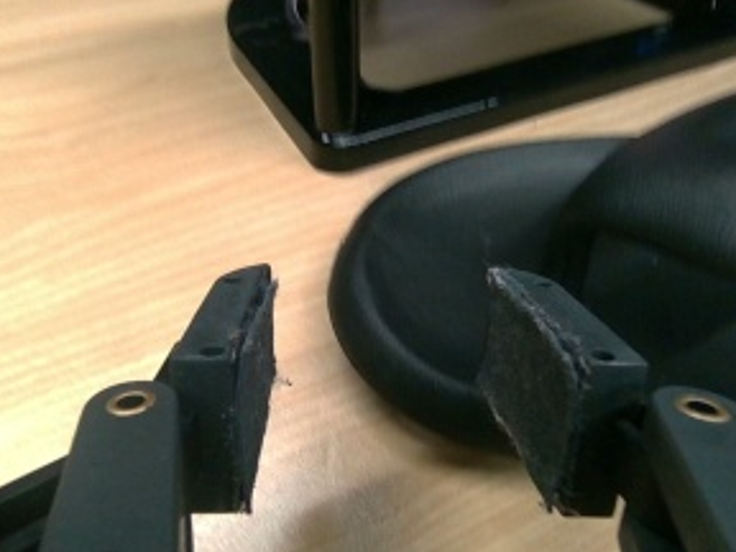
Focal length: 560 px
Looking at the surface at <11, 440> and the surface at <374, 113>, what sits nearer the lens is the surface at <11, 440>.
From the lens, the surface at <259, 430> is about 8.6 cm away.
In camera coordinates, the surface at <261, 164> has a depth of 21.5 cm.
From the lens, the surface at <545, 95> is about 23.6 cm away.
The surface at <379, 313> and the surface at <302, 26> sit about 18.8 cm from each other.
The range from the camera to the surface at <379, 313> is 14.6 cm.
